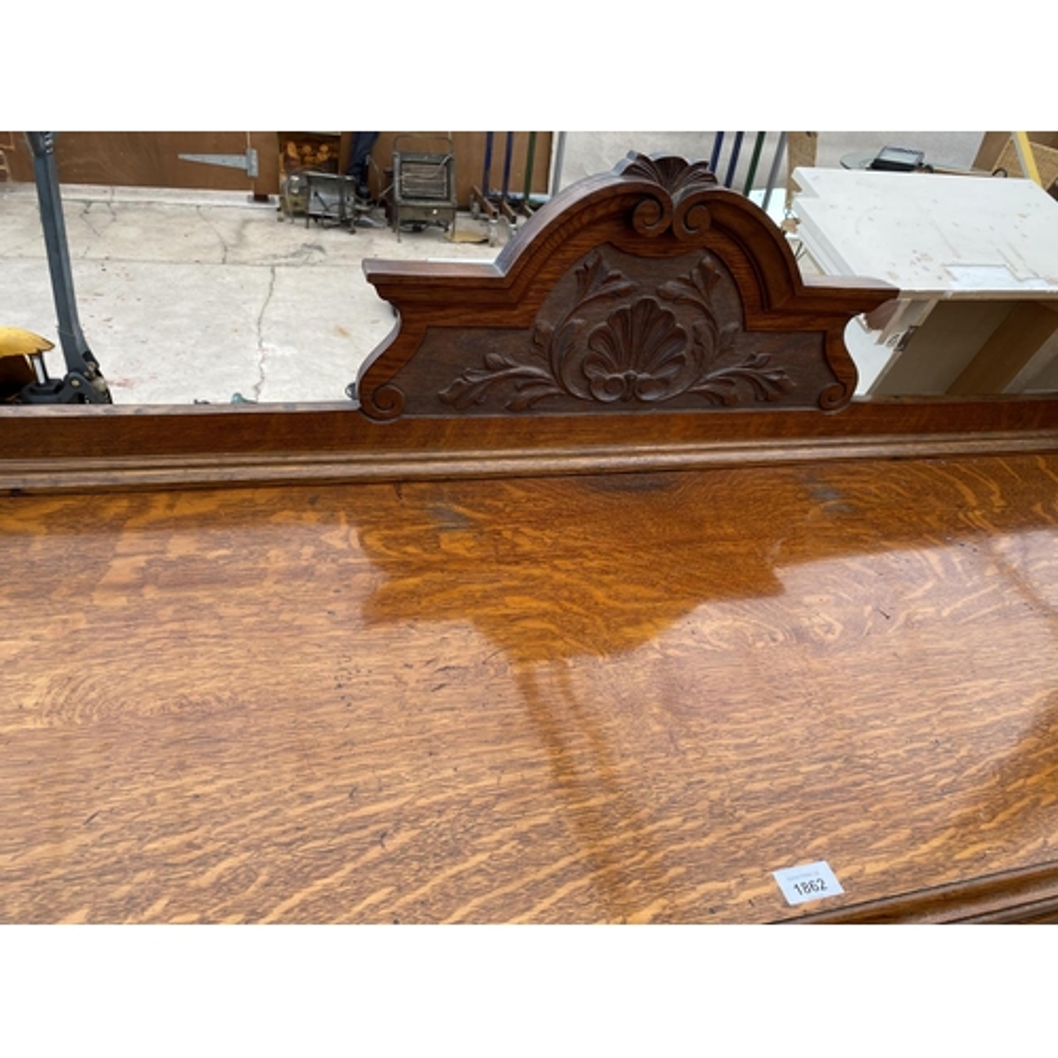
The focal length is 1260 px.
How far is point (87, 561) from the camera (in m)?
1.026
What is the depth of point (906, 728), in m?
1.027
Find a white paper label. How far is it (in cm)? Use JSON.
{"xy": [809, 883], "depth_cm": 91.8}
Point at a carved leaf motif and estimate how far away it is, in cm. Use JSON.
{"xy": [627, 350], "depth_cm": 115.7}
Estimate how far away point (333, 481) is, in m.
1.132
